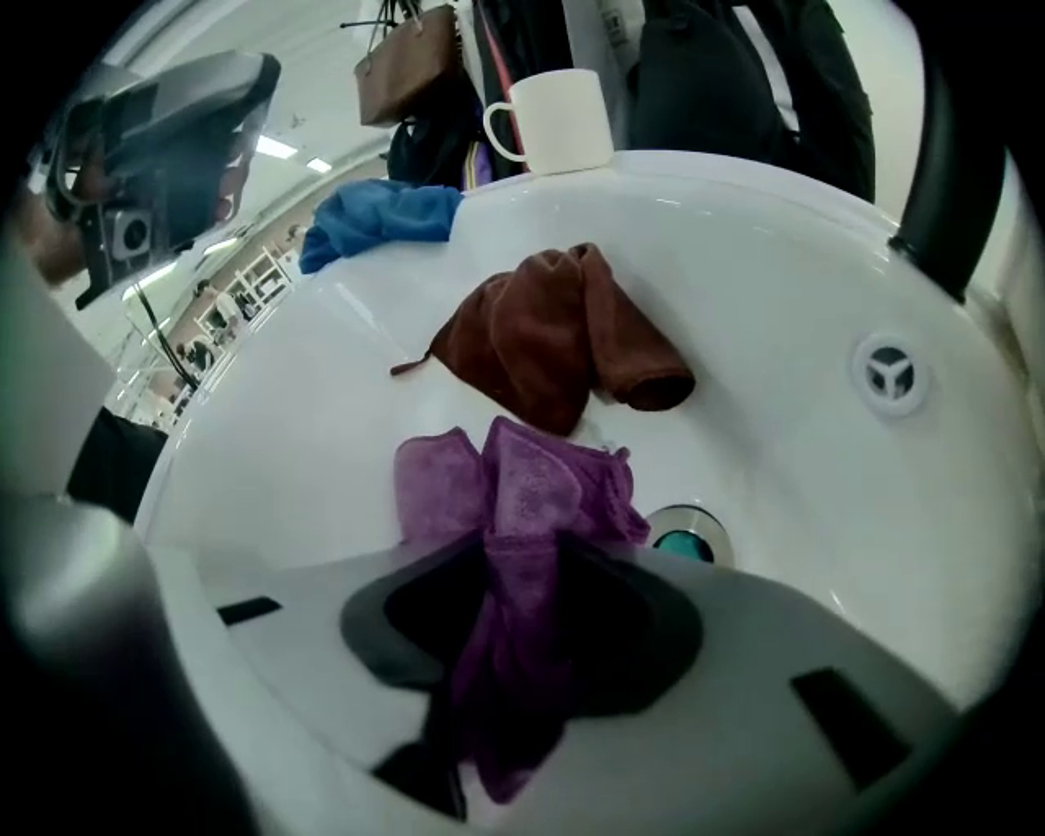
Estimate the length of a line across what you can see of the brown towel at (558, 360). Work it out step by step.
Actual size ≈ 10.9 cm
Edge pixels: (501, 406), (632, 303)
Apparent size = √((632 - 501)² + (406 - 303)²) = 167 px
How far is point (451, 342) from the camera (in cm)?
18.8
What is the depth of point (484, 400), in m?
0.177
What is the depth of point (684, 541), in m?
0.114
